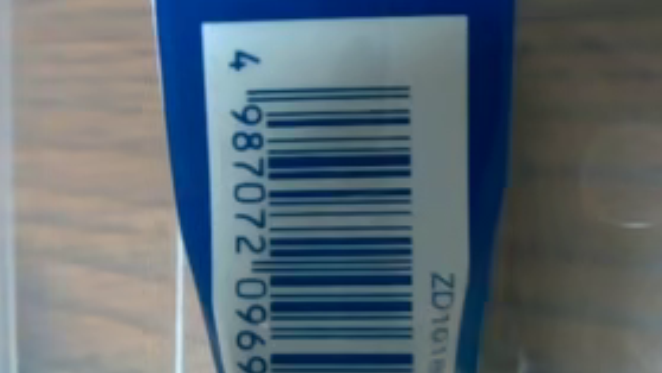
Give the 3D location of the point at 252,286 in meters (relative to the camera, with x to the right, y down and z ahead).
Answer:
(-0.006, 0.008, 0.062)

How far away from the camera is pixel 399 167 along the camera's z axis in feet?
0.20

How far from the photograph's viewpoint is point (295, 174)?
61 millimetres

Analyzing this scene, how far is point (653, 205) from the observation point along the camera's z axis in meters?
0.15

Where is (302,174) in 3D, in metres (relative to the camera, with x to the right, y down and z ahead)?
(-0.002, -0.001, 0.061)

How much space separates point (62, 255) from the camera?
0.22 meters

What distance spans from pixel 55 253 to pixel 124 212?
0.03 m

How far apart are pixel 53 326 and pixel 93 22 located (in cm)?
8.8

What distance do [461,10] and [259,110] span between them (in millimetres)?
17

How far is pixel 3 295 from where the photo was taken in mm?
234

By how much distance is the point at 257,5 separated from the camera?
0.06m

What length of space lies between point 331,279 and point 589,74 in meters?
0.11

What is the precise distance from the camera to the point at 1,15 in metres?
0.22

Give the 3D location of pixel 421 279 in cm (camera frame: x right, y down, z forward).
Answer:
(0.7, 0.8, 6.2)

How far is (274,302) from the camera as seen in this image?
62mm

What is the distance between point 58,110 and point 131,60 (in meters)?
0.03

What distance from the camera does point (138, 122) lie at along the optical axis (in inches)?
8.06
